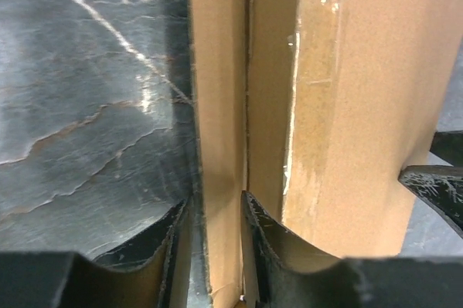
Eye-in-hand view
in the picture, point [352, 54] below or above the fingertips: above
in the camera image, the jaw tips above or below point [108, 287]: above
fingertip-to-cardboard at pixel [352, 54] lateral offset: 6 cm to the right
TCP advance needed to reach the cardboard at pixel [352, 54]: 3 cm
